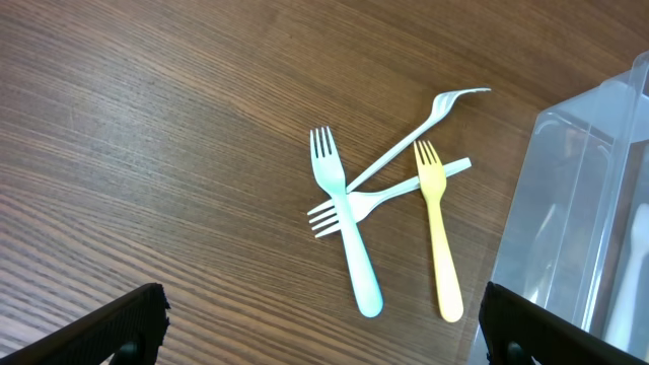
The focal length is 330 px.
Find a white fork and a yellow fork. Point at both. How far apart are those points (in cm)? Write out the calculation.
White fork: pixel (326, 160), depth ≈ 27.2 cm
Yellow fork: pixel (429, 163), depth ≈ 29.2 cm
Difference in the image plane ≈ 9.2 cm
Depth difference = 29.2 - 27.2 = 2.0 cm
Straight-line distance = √(difference in the image plane² + depth difference²) = √(9.2² + 2.0²) = 9.4 cm
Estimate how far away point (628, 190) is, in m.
0.343
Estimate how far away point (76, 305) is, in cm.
22.5
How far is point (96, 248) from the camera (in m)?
0.232
